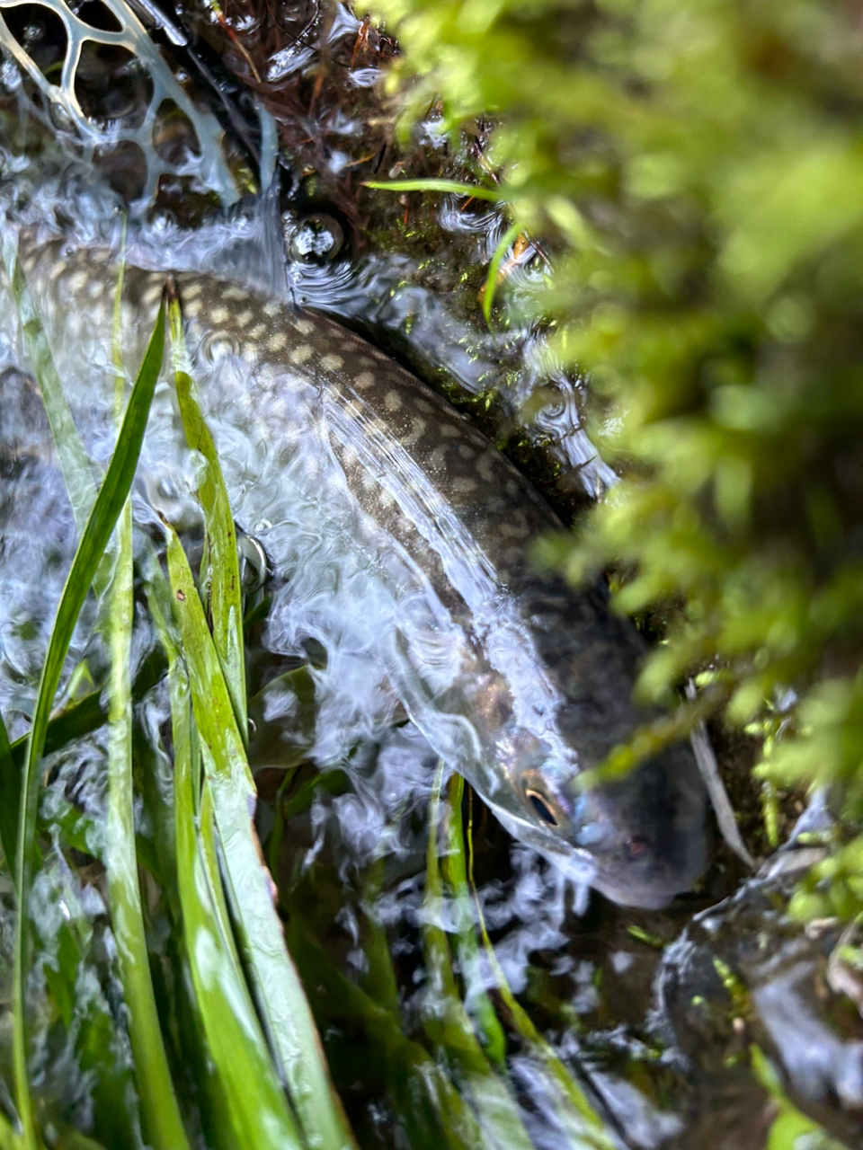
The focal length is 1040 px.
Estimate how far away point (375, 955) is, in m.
0.197
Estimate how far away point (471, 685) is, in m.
0.207
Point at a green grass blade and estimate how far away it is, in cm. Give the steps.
Position in the image: (214, 532)
Edge pixels: (173, 300), (245, 738)
Apparent size = √((245 - 173)² + (738 - 300)²) = 444 px
Real size ≈ 8.5 cm
Distance = focal length × real size / apparent size = 1040 × 8.5 / 444 = 19.9 cm
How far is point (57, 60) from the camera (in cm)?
28.0
